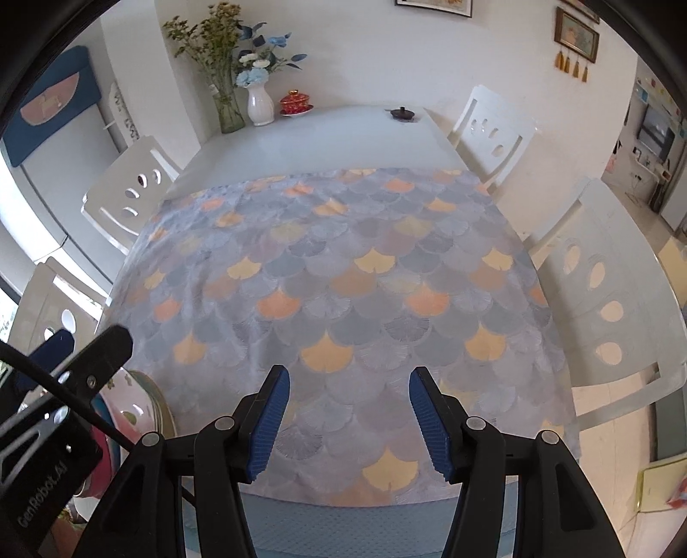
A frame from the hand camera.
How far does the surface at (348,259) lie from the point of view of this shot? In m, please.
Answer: Looks like 0.369 m.
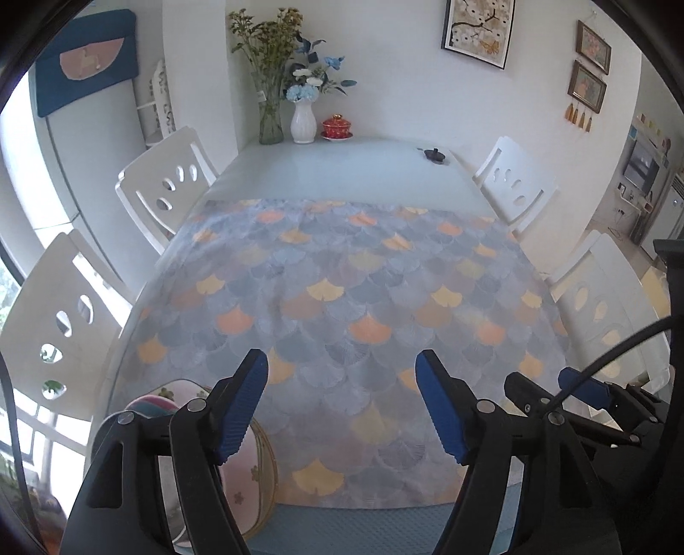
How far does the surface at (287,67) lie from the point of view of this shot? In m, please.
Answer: Looks like 0.660 m.
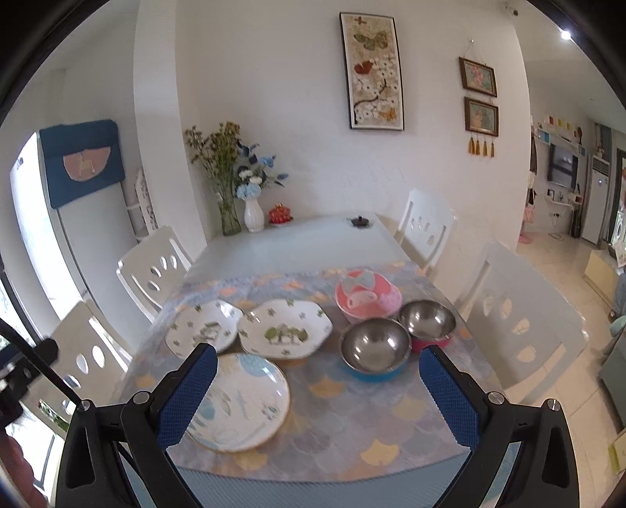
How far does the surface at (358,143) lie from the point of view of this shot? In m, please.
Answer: Looks like 0.966 m.
